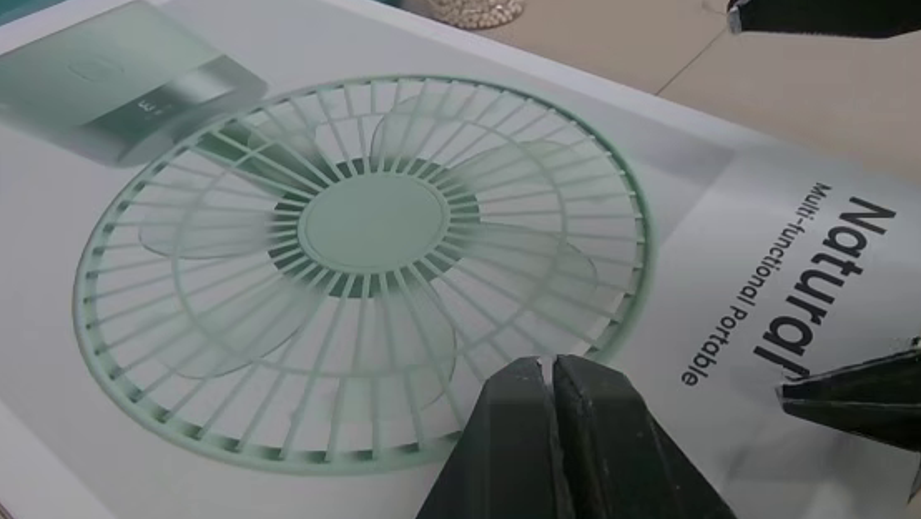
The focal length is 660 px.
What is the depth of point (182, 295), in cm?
11.8
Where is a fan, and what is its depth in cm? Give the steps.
Pixel: (308, 286)
Opposite edges: (78, 330), (648, 223)
Size in the image = √((648 − 78)² + (330 − 223)²) = 580 px
True size ≈ 10.6 cm
Depth = focal length × true size / size in the image = 660 × 10.6 / 580 = 12.1 cm
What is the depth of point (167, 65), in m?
0.168
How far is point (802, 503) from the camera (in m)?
0.098
